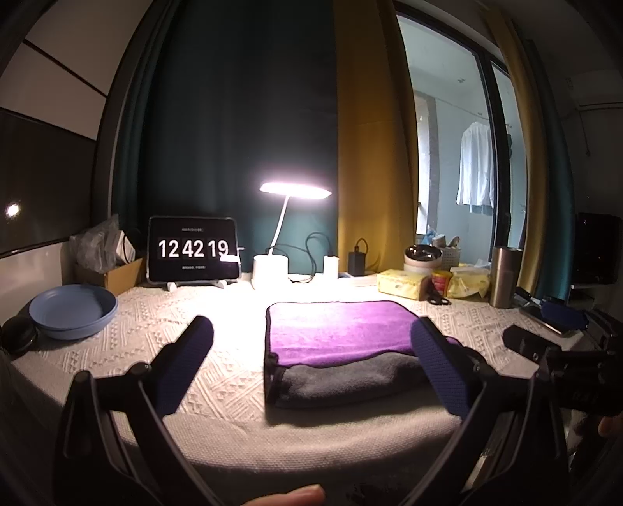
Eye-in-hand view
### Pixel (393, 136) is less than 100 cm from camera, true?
yes

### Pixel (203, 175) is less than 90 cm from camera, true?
yes

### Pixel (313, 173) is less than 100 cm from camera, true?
yes

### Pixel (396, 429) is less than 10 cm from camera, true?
no

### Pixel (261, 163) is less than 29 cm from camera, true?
no

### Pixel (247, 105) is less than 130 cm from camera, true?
yes

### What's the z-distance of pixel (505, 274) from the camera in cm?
43.7 cm

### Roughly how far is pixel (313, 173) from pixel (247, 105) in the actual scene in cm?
28.8 cm

